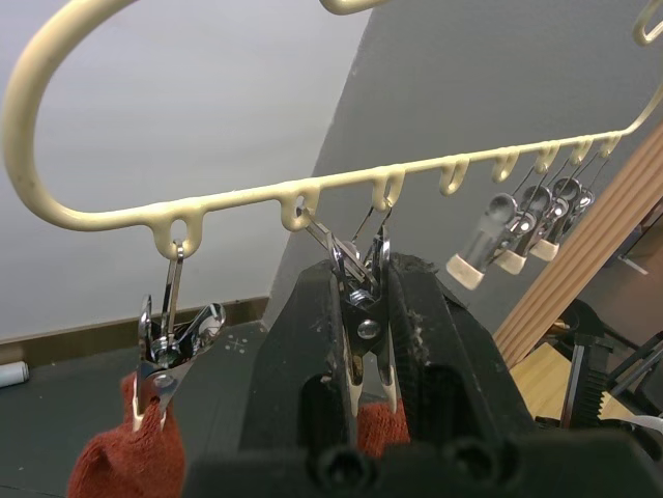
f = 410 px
Q: depth from camera for the spot at (24, 62)
A) 0.148 m
B) 0.074 m
C) 0.037 m
D) 0.018 m
A: B
Q: Estimate the distance between the camera and the spot at (356, 342).
A) 0.097 m
B) 0.145 m
C) 0.216 m
A: A
Q: Depth estimate for the spot at (38, 74), please.
A) 0.017 m
B) 0.036 m
C) 0.075 m
A: C
